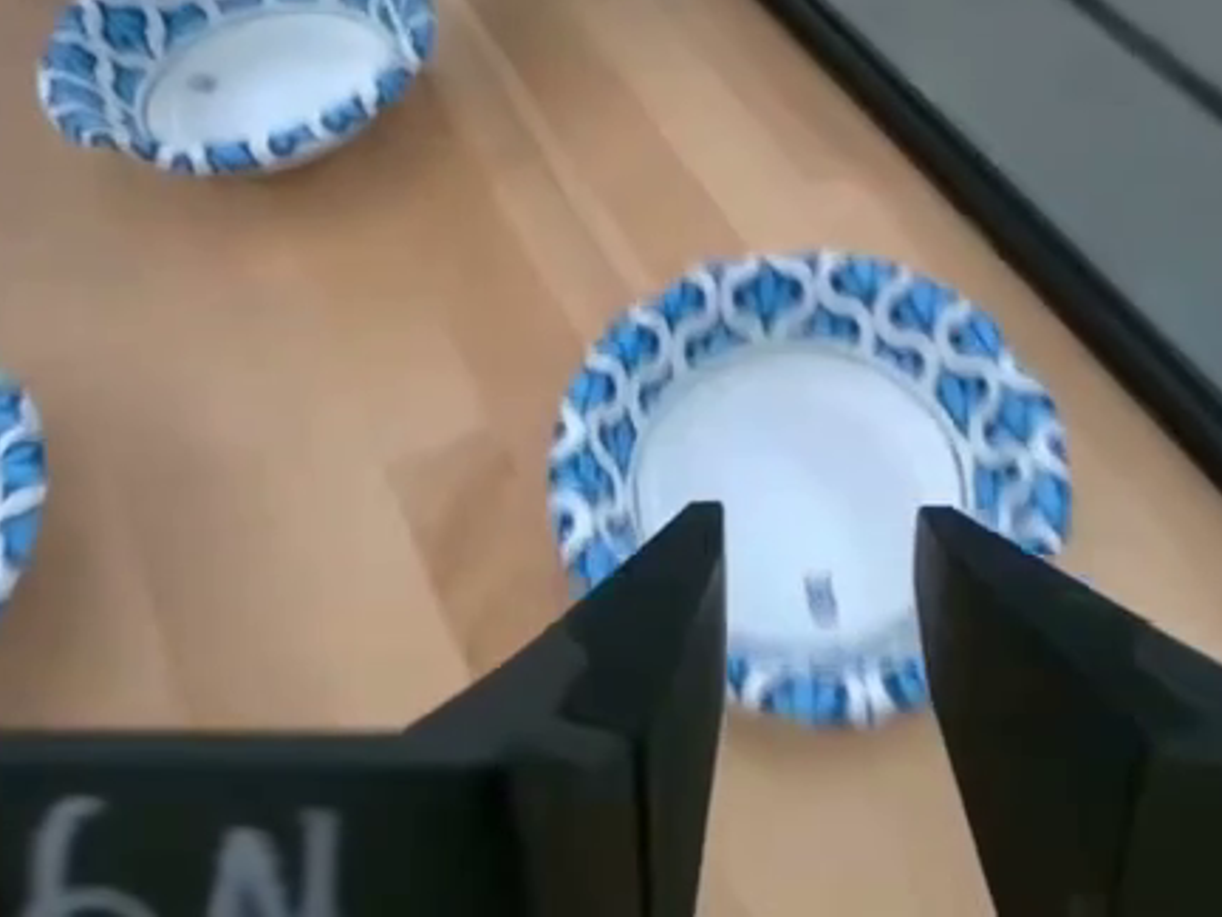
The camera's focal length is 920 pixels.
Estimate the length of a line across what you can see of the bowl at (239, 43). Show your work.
Actual size ≈ 18.3 cm
Opposite edges: (46, 46), (431, 46)
Size in pixels = 431 - 46 = 385 px
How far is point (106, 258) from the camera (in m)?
0.423
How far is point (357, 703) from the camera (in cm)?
31.8
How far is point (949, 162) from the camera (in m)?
0.449
